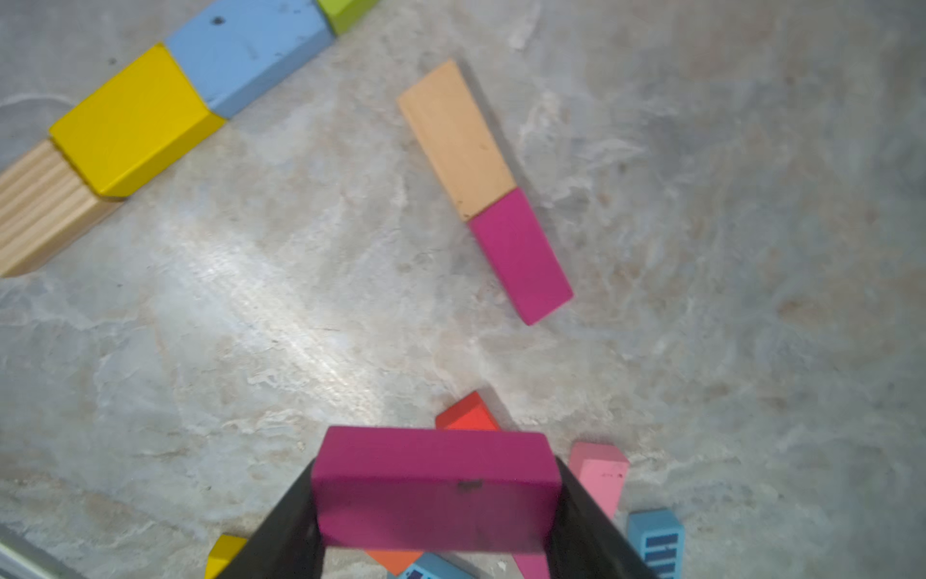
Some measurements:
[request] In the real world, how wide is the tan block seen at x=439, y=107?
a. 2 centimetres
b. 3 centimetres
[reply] b
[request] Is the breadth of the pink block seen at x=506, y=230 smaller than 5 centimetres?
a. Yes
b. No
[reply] a
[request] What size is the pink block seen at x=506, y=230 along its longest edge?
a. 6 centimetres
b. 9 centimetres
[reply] a
